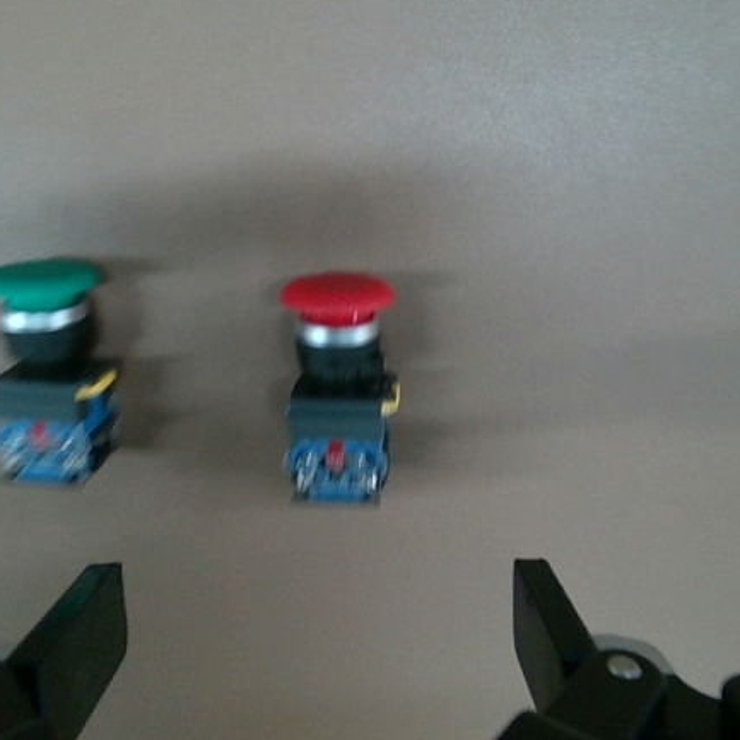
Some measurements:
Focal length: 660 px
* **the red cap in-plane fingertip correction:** right: 0.2cm; up: 6.3cm
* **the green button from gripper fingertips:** 14.0cm
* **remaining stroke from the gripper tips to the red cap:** 6.9cm
